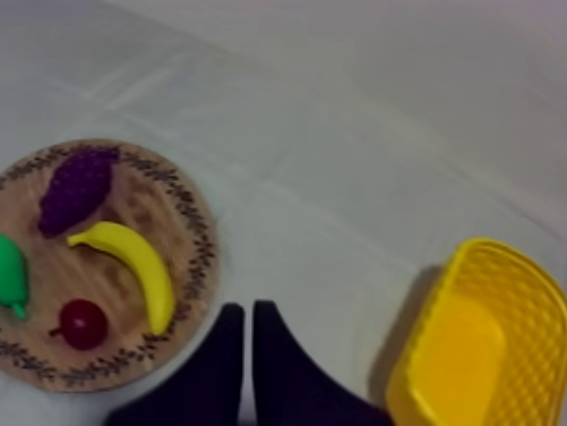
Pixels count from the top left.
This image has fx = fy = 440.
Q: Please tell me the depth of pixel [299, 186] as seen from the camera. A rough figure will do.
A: Depth: 547 millimeters.
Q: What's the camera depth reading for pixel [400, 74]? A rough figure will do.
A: 578 millimeters, roughly.
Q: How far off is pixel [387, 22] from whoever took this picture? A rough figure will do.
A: It's about 538 millimeters away.
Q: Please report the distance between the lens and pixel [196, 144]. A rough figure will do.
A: That's 550 millimeters.
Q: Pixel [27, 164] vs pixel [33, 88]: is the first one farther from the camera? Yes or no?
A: No.
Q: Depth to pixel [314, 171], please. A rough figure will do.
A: Approximately 564 millimeters.
